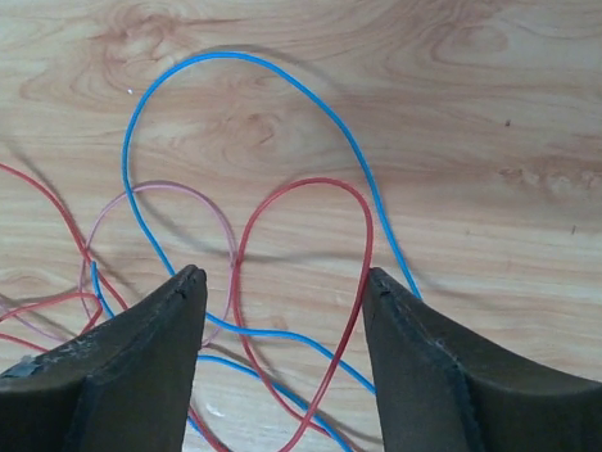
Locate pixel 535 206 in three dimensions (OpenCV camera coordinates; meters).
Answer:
(0.080, -0.007, 0.171)

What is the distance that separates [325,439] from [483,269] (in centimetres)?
8.8

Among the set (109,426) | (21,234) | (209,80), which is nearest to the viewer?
(109,426)

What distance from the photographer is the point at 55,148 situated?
0.666ft

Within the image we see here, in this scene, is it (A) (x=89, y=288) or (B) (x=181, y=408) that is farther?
(A) (x=89, y=288)

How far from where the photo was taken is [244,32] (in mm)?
183

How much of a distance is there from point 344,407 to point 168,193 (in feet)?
0.351

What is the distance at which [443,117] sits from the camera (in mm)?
174

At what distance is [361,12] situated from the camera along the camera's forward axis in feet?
0.573

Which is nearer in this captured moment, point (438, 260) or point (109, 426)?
point (109, 426)

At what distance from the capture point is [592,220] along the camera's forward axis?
0.169 meters

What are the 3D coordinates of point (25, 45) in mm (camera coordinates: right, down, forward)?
(-115, -75, 201)

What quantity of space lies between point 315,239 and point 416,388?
0.332 ft

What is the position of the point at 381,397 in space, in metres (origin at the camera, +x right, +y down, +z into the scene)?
(0.019, 0.041, 0.122)

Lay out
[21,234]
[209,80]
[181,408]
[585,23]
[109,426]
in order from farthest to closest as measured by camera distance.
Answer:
[21,234] > [209,80] > [585,23] > [181,408] > [109,426]

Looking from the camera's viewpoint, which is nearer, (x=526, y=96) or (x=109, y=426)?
(x=109, y=426)

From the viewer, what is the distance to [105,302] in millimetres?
206

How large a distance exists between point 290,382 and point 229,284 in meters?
0.045

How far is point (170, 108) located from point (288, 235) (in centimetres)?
6.8

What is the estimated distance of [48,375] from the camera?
71mm

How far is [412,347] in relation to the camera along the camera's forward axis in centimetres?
9.2

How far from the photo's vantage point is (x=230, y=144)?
0.189m

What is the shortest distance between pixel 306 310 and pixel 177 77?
4.01 inches
